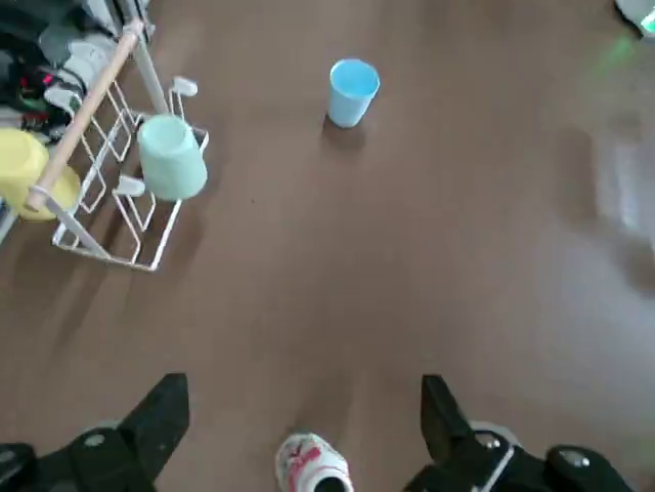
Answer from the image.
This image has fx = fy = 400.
Of the pair the surface at (264, 91) and the surface at (254, 270), the one farther out is the surface at (264, 91).
Of the pair the surface at (539, 349) and the surface at (209, 368), the one farther out is the surface at (539, 349).
From the surface at (176, 227) to the surface at (254, 270) it is 12.5 cm.
Measured from the camera, the surface at (176, 227) is 55.6 cm away.
